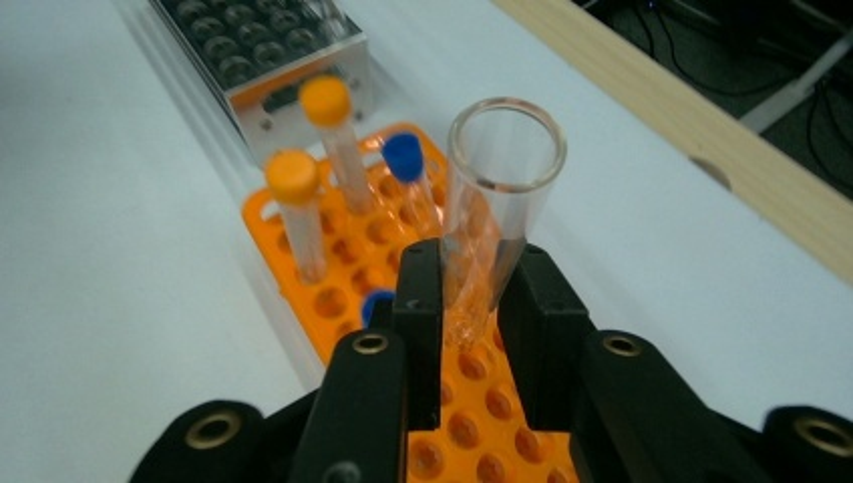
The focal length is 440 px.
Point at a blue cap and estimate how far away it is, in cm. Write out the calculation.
Pixel: (401, 149)
Opposite edges: (394, 136), (415, 177)
Span in pixels = √((415 - 394)² + (177 - 136)²) = 46 px
Physical span ≈ 1.9 cm
Depth = focal length · physical span / span in pixels = 440 · 1.9 / 46 = 18.2 cm
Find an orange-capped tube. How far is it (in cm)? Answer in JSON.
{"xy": [324, 95], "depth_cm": 18.6}
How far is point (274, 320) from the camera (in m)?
0.275
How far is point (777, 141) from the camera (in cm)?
125.5
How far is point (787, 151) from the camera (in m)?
1.237
